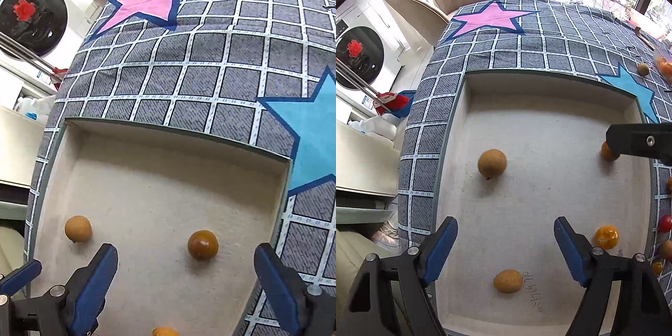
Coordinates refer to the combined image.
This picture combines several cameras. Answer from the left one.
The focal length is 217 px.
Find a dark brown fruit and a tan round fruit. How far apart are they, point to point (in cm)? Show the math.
Dark brown fruit: pixel (203, 244), depth ≈ 14.2 cm
Tan round fruit: pixel (78, 228), depth ≈ 18.0 cm
Difference across the image ≈ 11.0 cm
Depth difference = 18.0 - 14.2 = 3.8 cm
Distance = sqrt(difference across the image^2 + depth difference^2) = sqrt(11.0^2 + 3.8^2) = 11.6 cm
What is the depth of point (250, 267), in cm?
14.8
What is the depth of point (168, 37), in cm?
19.4
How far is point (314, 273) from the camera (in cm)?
13.4
